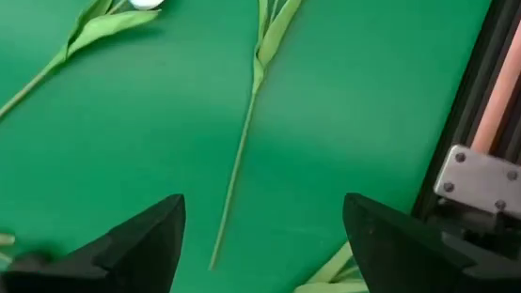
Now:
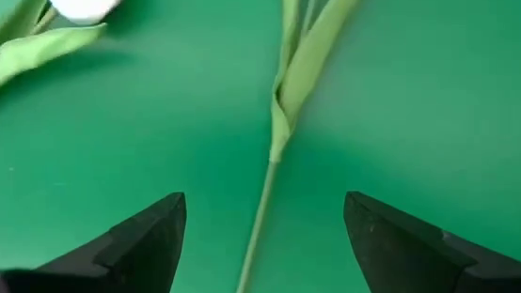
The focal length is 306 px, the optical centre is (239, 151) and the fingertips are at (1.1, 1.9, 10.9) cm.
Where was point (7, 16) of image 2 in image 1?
[94, 1]
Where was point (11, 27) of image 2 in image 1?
[93, 8]
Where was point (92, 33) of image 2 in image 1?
[152, 14]
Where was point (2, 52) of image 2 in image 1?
[92, 23]
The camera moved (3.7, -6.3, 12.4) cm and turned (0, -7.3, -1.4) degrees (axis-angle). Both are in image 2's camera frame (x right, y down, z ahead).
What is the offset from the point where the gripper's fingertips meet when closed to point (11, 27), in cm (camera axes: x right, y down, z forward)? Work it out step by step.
Match in image 1: (93, 8)
Lens distortion: small
Corrected for the turn = (93, 8) rotated by (0, 7.3, 1.4) degrees = (142, 12)
Shift in x = 142 - 11 = 131 px
Pixels from centre = 142 - 239 = -97 px
Depth = (focal length · move right - pixels from centre · move ahead) / shift = (306 · 3.7 - (-97) · 12.4) / 131 = (1132.2 - (-1202.8)) / 131 = 2335 / 131 = 17.8 cm
Right of the camera ≈ -13.4 cm
Down from the camera ≈ -7.3 cm
Offset = (right, down, depth) - fingertips = (-13.4, -7.3, 17.8) - (1.1, 1.9, 10.9) = (-14.5, -9.2, 6.9) cm
Between the fingers? no
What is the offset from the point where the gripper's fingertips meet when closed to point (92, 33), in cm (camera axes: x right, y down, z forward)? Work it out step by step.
Match in image 1: (152, 14)
Lens distortion: small
Corrected for the turn = (152, 14) rotated by (0, 7.3, 1.4) degrees = (196, 16)
Shift in x = 196 - 92 = 104 px
Pixels from centre = 196 - 239 = -43 px
Depth = (focal length · move right - pixels from centre · move ahead) / shift = (306 · 3.7 - (-43) · 12.4) / 104 = (1132.2 - (-533.2)) / 104 = 1665.4 / 104 = 16.0 cm
Right of the camera = (x - centre x) · depth / focal length = (92 - 239) · 16.0 / 306 = -7.7 cm
Down from the camera = (y - centre y) · depth / focal length = (33 - 151) · 16.0 / 306 = -6.2 cm
Offset = (right, down, depth) - fingertips = (-7.7, -6.2, 16.0) - (1.1, 1.9, 10.9) = (-8.8, -8.1, 5.1) cm
Between the fingers? no
